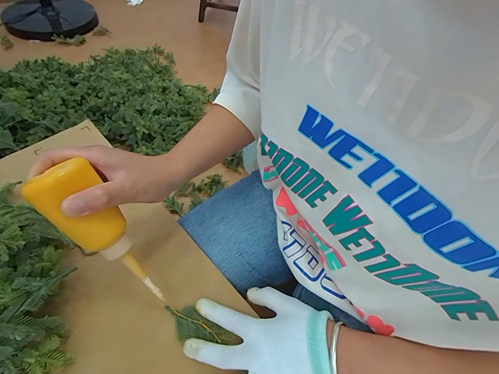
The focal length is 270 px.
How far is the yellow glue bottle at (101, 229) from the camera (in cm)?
27.4
